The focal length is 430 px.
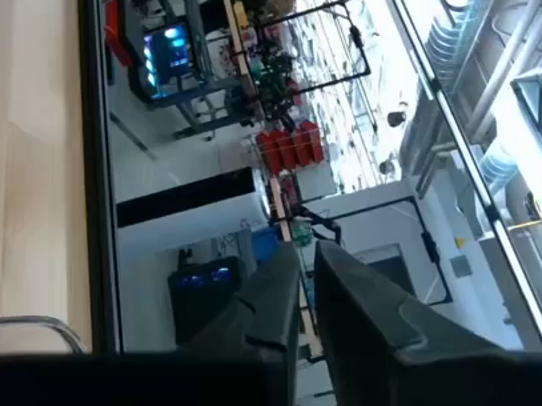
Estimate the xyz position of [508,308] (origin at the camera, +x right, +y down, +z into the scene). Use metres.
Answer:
(1.768, 0.784, 3.287)

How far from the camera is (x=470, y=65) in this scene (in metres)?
3.602

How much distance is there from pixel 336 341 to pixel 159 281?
8.627 feet

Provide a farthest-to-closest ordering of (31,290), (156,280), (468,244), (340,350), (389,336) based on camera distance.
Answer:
(468,244) > (156,280) > (31,290) > (340,350) > (389,336)

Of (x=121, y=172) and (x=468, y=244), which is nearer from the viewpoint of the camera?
(x=121, y=172)

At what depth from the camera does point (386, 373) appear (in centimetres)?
6.4

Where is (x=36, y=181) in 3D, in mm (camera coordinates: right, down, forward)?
(-175, -16, 317)

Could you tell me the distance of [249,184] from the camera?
1.157 metres

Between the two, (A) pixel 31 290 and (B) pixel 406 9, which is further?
(B) pixel 406 9

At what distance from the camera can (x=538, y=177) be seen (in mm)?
2403

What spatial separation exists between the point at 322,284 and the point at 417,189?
3765mm

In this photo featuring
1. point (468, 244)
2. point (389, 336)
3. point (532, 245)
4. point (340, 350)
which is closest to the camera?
point (389, 336)

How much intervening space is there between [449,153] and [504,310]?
130.9 cm

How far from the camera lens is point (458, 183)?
3639 millimetres

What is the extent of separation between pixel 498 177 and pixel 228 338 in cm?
340.8

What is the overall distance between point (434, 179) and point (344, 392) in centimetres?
385.0

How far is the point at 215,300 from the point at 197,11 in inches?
84.78

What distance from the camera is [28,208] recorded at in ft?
0.989

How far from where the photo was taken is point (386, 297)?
74mm

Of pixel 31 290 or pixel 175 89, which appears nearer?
pixel 31 290

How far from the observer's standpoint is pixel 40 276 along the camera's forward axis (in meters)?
0.297

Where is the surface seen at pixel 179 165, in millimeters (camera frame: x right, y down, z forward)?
(-809, -329, 3783)

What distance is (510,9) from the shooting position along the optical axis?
3061 millimetres
